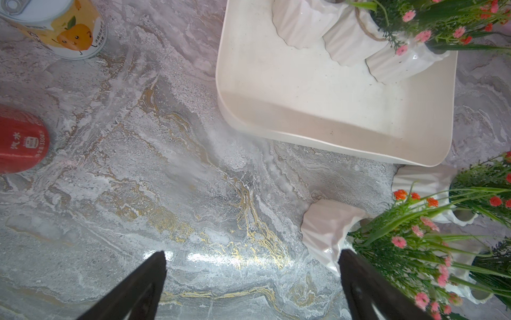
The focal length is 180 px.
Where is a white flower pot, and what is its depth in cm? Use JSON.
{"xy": [330, 217], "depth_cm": 24.2}
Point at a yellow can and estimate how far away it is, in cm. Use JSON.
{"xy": [66, 24], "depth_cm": 17.4}
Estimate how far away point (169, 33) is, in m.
0.244
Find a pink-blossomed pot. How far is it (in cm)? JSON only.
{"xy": [432, 179], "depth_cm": 28.7}
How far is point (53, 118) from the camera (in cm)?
20.8
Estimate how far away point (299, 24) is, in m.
0.247
